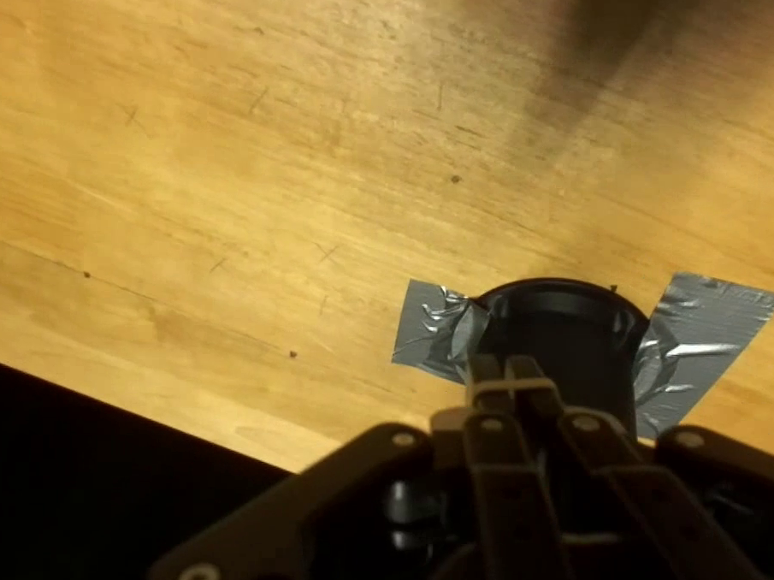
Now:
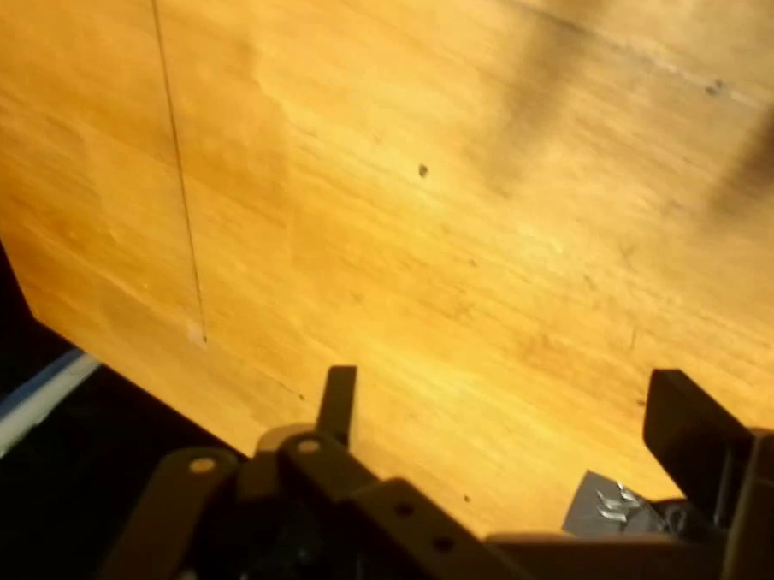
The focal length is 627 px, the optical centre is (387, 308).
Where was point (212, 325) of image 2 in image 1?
out of view
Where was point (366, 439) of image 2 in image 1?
[169, 308]
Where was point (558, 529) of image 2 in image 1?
[389, 363]
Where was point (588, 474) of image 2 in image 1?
[412, 285]
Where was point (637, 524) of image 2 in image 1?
[464, 328]
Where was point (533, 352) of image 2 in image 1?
[339, 141]
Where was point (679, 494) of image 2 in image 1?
[502, 281]
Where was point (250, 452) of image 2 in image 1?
[38, 368]
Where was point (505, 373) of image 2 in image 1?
[314, 177]
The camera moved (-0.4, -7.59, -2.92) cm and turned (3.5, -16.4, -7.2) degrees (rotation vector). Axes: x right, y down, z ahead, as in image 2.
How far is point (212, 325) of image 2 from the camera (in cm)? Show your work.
Same point in image 1: out of view, so can't triangulate
Estimated depth ≈ 45.4 cm
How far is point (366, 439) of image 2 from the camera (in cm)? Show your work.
Same point in image 1: (169, 308)
Lens distortion: small
Corrected for the turn = (169, 308) rotated by (-3.5, 16.4, 7.2) degrees = (355, 331)
Parallax in y = 331 − 439 = -108 px
Pixels from centre = 331 − 308 = 23 px
Depth = (focal length × move down − pixels from centre × move ahead) / parallax = (627 × (-7.59) − 23 × (-2.92)) / (-108) = (-4758.93 − (-67.16)) / (-108) = -4691.77 / (-108) = 43.4 cm
